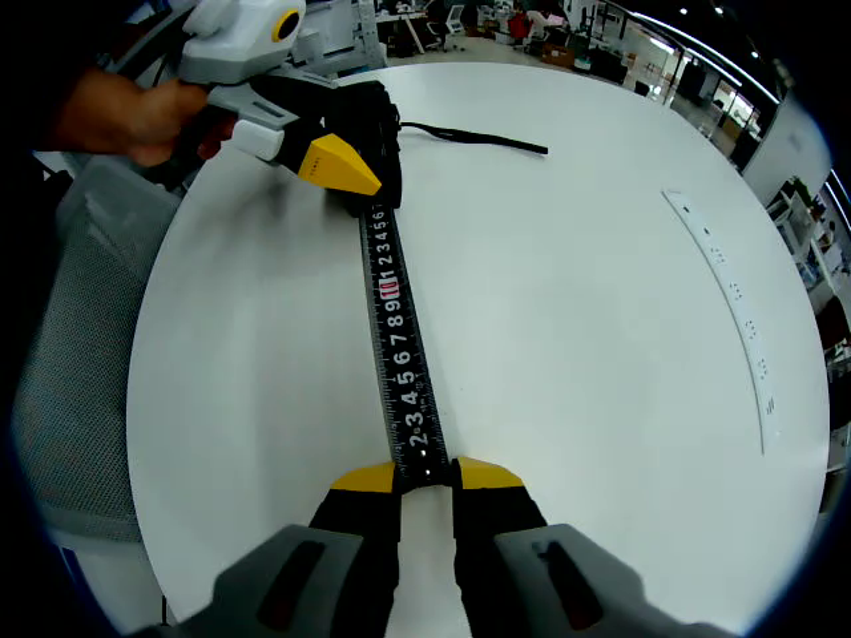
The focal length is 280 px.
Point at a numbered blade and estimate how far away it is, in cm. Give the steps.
Location: (396, 346)
Opposite edges: (374, 348), (420, 341)
Apparent size = √((420 − 374)² + (348 − 341)²) = 47 px
Actual size ≈ 2.2 cm
Distance = focal length × actual size / apparent size = 280 × 2.2 / 47 = 13.1 cm
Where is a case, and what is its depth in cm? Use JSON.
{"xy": [368, 118], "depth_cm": 13.2}
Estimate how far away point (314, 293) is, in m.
0.162
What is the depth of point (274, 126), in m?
0.111
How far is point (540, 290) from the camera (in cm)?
15.6
